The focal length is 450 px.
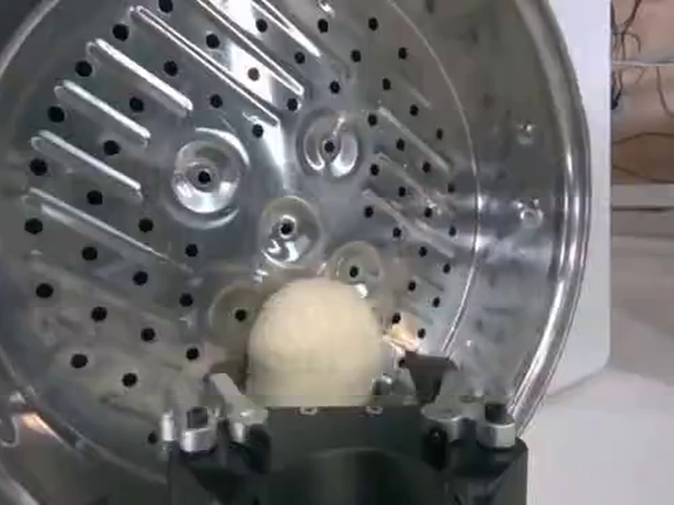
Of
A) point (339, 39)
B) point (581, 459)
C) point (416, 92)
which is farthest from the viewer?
point (581, 459)

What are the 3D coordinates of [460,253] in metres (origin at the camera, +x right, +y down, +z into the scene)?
(0.081, 0.001, 0.303)

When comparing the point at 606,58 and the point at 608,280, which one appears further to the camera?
the point at 608,280

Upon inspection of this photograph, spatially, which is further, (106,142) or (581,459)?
(581,459)

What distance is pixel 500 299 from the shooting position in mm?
282

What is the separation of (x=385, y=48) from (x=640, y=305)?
90.8 centimetres

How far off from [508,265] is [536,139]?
0.076m

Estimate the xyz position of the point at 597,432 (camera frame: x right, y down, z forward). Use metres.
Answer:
(0.298, 0.207, 0.524)

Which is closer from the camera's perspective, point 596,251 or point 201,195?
point 201,195

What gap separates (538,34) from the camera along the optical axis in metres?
0.223

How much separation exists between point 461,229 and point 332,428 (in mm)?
209

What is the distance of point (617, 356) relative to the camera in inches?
28.18

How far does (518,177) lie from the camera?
0.909 feet

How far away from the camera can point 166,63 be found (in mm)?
200

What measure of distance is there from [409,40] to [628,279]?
1.084 meters

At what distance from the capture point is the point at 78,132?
0.186m

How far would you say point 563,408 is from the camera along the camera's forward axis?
58.3 cm

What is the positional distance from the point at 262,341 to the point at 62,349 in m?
0.090

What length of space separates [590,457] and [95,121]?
55.1cm

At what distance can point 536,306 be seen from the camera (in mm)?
259

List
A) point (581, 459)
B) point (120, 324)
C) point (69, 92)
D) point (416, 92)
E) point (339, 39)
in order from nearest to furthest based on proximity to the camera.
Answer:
1. point (69, 92)
2. point (120, 324)
3. point (339, 39)
4. point (416, 92)
5. point (581, 459)

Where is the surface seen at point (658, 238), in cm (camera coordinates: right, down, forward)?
(102.1, -4.5, 147.9)

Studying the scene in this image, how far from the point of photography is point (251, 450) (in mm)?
120
